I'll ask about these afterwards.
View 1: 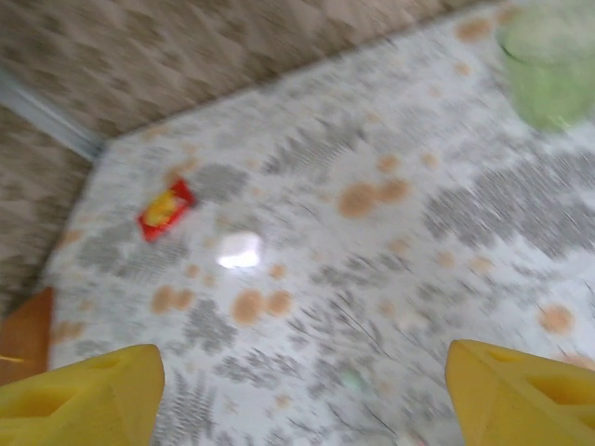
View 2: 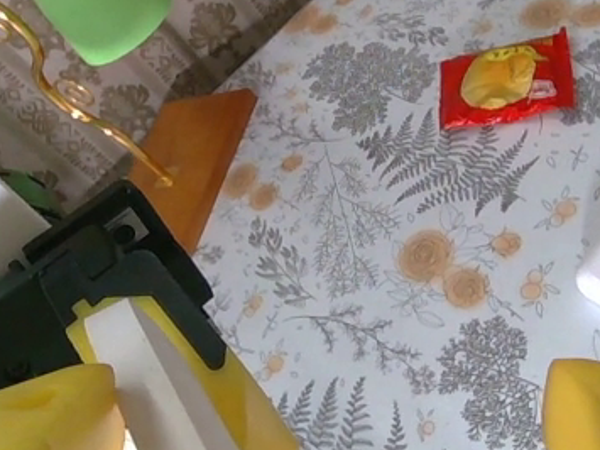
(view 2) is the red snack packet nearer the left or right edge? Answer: right
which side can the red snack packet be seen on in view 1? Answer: left
